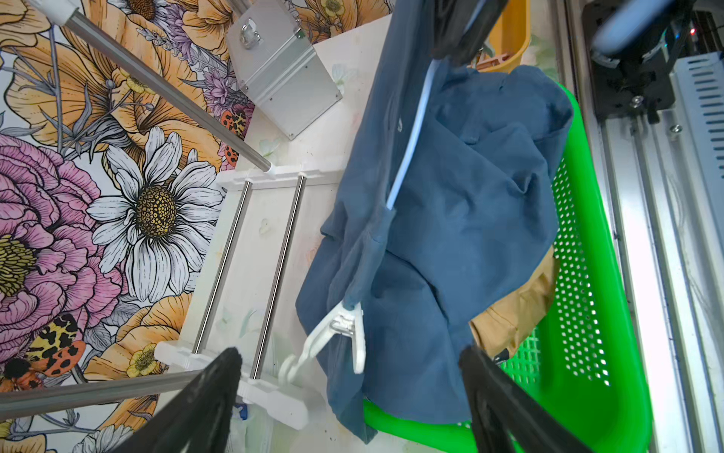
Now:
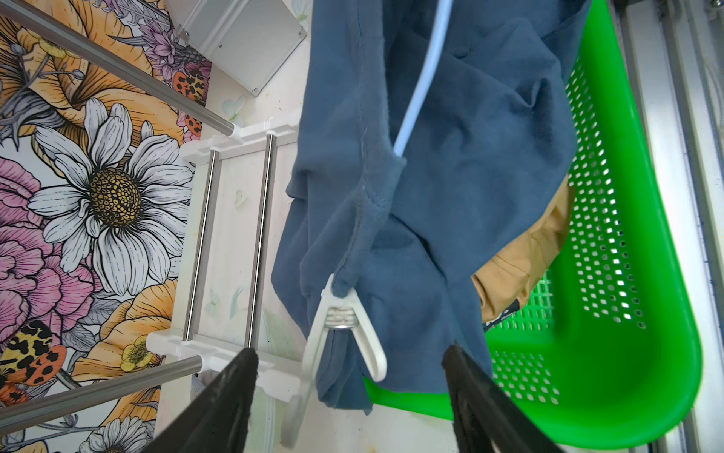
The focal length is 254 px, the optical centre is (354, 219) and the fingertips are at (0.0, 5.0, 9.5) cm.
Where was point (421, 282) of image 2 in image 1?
[428, 321]
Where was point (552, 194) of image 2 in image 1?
[537, 263]
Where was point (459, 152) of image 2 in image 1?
[464, 219]
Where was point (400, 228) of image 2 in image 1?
[414, 274]
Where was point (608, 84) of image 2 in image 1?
[583, 184]
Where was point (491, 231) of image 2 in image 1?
[486, 286]
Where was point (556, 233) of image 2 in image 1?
[544, 297]
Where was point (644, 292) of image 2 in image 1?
[609, 354]
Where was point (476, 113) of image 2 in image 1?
[480, 191]
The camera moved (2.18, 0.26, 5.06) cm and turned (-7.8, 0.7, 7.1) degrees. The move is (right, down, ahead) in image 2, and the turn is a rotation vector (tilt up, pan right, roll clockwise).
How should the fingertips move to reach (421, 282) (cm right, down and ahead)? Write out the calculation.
In image 1: (428, 321)
Lens distortion: small, but non-square pixels can throw off triangulation
Depth by eye ≈ 17.8 cm
Right of the camera ≈ 4.7 cm
Down from the camera ≈ 4.1 cm
Offset = (right, down, depth) - fingertips = (4.7, 4.1, 17.8) - (0.0, 5.0, 9.5) = (4.7, -0.9, 8.3) cm
Between the fingers? no
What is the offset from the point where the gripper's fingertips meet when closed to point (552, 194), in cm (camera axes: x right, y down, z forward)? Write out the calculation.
In image 1: (537, 263)
Lens distortion: small
Without the rotation = (537, 263) rotated by (7.8, -0.7, -7.1) degrees = (533, 206)
Disparity in x = 533 - 552 = -19 px
Pixels from centre = 533 - 354 = 179 px
Depth = (focal length * move right - pixels from centre * move ahead) / disparity = (254 * 2.18 - 179 * 5.06) / (-19) = (553.72 - 905.74) / (-19) = -352.02 / (-19) = 18.5 cm
Right of the camera = (x - centre x) * depth / focal length = (552 - 354) * 18.5 / 254 = 14.4 cm
Down from the camera = (y - centre y) * depth / focal length = (194 - 219) * 18.5 / 254 = -1.8 cm
Offset = (right, down, depth) - fingertips = (14.4, -1.8, 18.5) - (0.0, 5.0, 9.5) = (14.4, -6.8, 9.0) cm
Between the fingers? no
